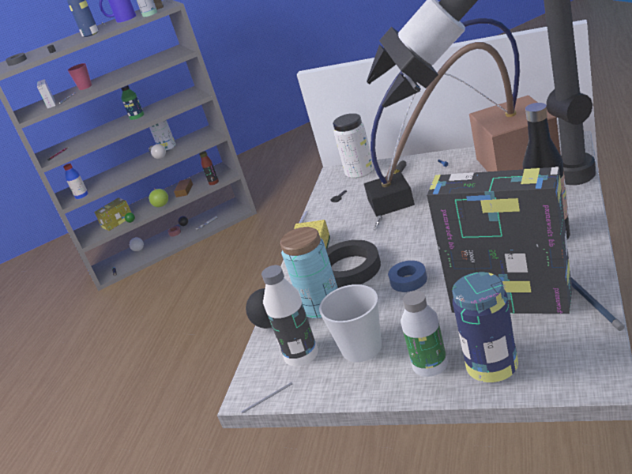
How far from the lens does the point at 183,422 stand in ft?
7.085

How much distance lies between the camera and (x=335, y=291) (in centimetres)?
111.2

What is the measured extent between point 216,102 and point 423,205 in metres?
1.622

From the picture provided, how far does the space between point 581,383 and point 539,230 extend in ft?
0.671

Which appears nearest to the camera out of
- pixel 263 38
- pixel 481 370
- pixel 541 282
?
pixel 481 370

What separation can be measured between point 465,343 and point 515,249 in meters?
0.157

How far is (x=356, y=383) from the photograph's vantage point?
1.061 m

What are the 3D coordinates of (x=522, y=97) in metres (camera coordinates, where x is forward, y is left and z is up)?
(1.461, -0.401, 0.270)

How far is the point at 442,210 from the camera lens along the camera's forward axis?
40.85 inches

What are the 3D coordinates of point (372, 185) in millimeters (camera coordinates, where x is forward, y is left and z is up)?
(1454, -109, 100)

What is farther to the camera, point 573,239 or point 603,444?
point 603,444

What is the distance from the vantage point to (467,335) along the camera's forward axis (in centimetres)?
96.0

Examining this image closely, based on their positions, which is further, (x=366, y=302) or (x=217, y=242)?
(x=217, y=242)

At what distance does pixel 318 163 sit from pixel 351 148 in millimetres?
1837

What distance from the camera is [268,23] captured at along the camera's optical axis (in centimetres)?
352.4

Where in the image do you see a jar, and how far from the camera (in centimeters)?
[485,327], 93.9 centimeters

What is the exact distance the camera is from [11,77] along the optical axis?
3.100 meters

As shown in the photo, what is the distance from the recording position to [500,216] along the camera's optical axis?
3.322 ft
